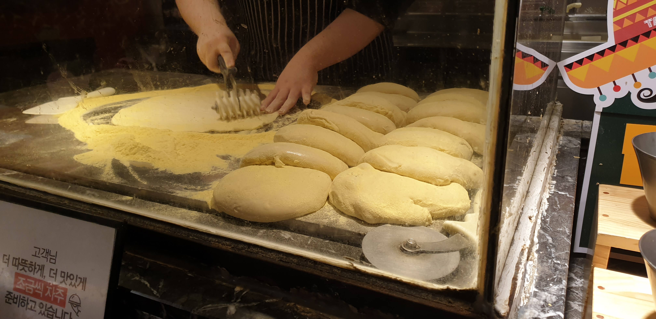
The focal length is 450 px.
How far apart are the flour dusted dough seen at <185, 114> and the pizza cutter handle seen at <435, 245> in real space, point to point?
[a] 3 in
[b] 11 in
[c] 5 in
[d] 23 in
[d]
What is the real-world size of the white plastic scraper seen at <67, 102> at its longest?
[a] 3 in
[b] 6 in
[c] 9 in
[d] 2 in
[c]
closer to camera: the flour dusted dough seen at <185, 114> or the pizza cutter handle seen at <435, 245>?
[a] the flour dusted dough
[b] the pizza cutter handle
[b]
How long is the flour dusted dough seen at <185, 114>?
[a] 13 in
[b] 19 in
[a]
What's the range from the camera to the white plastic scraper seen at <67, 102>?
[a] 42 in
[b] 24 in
[a]
